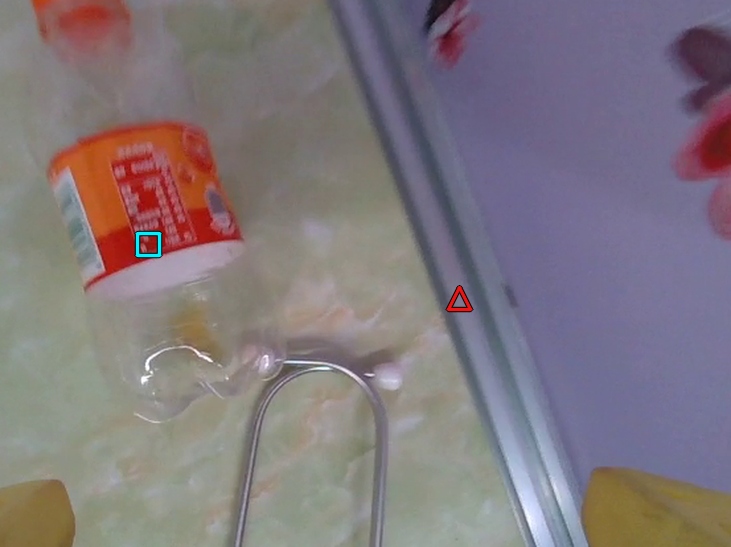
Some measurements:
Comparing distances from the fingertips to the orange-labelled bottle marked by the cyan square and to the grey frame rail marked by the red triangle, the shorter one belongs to the orange-labelled bottle.
